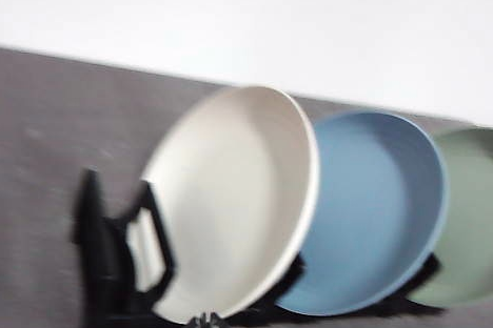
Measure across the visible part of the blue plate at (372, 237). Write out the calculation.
Actual size ≈ 18.2 cm
Edges: (349, 312), (392, 114)
Size in pixels = √((392 − 349)² + (312 − 114)²) = 203 px
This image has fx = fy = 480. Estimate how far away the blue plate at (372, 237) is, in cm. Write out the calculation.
Distance = focal length × actual size / size in pixels = 480 × 18.2 / 203 = 43.0 cm
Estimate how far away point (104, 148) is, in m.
0.571
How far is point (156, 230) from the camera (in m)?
0.390
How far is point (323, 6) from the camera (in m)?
0.752
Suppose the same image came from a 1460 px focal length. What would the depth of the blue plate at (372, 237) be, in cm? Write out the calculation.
Distance = focal length × actual size / size in pixels = 1460 × 18.2 / 203 = 130.9 cm
